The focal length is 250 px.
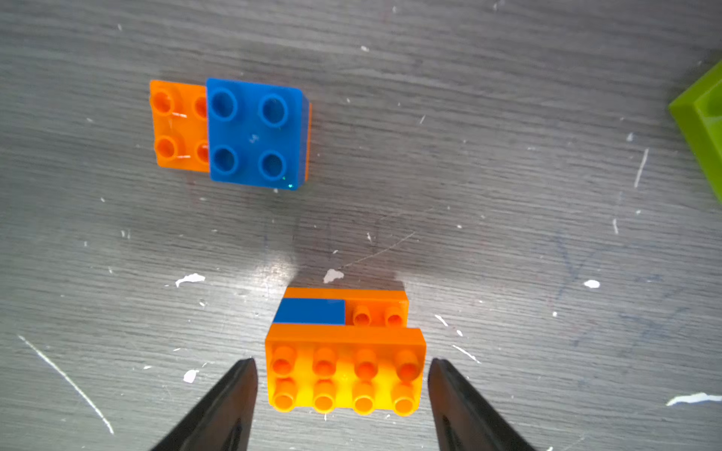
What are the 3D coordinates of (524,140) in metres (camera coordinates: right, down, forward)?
(0.076, -0.036, 0.112)

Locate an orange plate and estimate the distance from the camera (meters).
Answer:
(180,128), 0.103 meters

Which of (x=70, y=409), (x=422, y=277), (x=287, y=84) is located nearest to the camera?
(x=287, y=84)

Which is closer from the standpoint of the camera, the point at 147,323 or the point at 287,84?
the point at 287,84

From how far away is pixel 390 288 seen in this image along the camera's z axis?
0.433ft

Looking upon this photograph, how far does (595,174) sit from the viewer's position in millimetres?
115

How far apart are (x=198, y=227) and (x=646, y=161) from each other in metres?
0.21

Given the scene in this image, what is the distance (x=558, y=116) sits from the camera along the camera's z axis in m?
0.11

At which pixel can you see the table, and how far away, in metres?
[546, 194], 0.118 metres

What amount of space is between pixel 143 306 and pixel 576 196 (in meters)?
0.23

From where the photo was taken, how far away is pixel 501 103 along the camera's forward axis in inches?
4.25

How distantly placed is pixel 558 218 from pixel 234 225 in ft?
0.51

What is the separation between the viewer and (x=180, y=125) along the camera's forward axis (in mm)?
103

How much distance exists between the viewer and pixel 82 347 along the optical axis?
0.14 m

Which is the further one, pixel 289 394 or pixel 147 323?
pixel 147 323

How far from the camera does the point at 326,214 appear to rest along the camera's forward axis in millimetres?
122

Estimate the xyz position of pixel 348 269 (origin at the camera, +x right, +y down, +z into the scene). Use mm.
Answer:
(-2, 21, 130)

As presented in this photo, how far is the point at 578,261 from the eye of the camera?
127 mm

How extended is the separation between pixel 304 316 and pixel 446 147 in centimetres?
9.3
